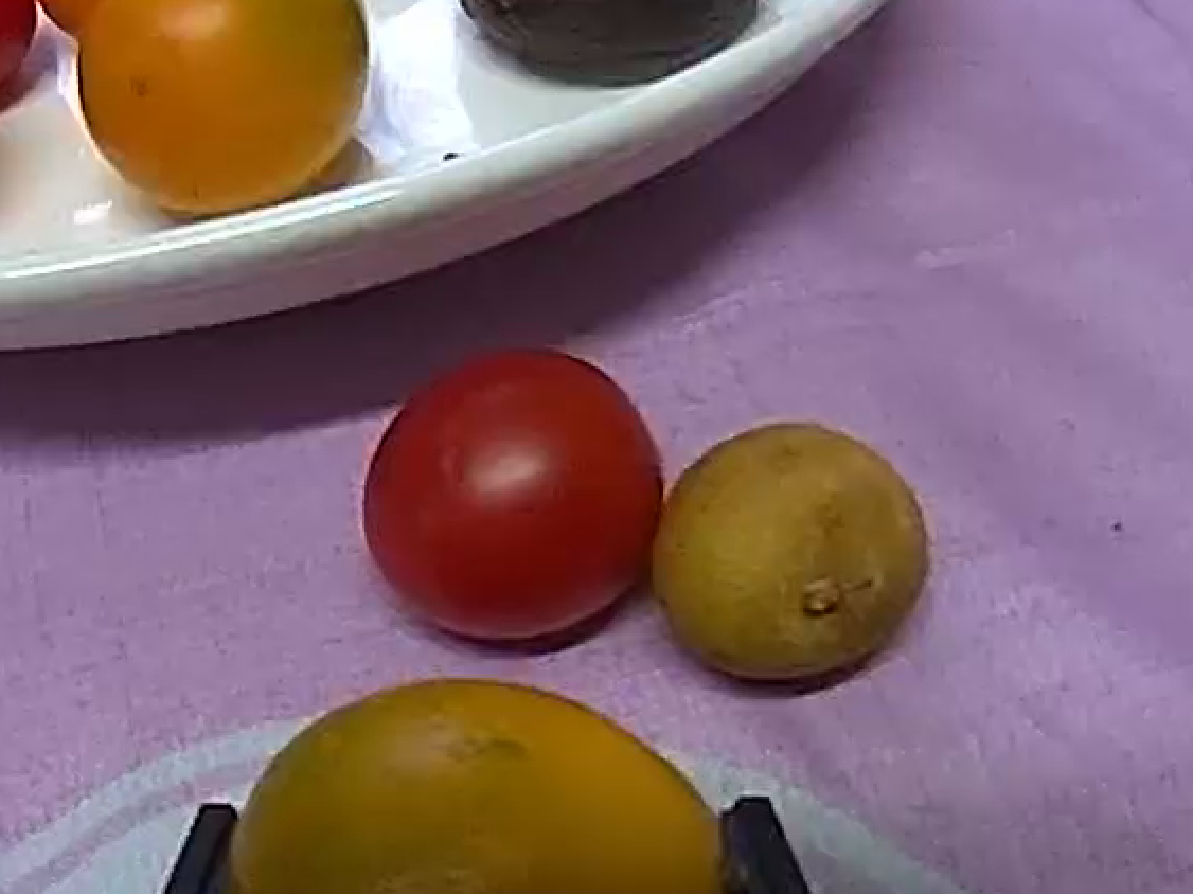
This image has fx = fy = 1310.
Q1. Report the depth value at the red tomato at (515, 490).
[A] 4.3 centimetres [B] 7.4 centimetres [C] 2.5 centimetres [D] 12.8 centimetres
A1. [D] 12.8 centimetres

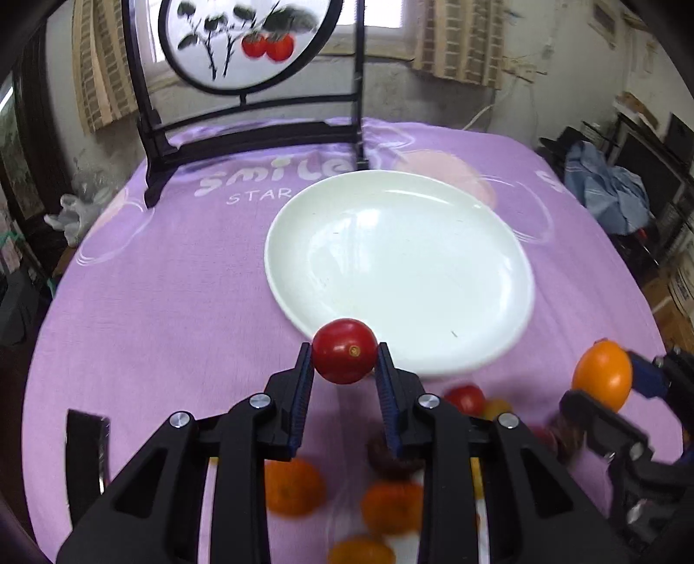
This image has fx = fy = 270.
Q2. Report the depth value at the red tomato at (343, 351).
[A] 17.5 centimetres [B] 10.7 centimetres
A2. [B] 10.7 centimetres

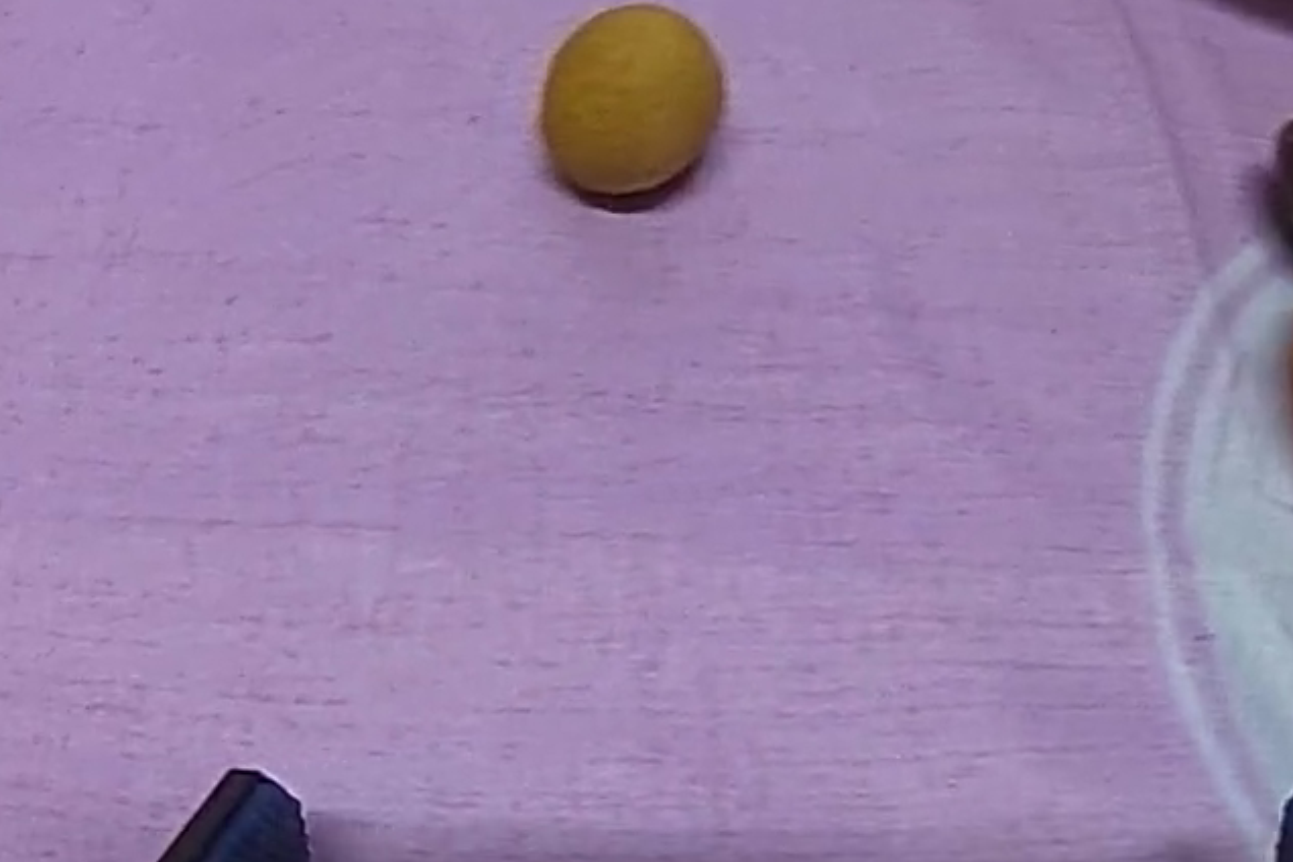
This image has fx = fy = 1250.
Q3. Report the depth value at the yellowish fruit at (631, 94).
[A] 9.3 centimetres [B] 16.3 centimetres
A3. [B] 16.3 centimetres

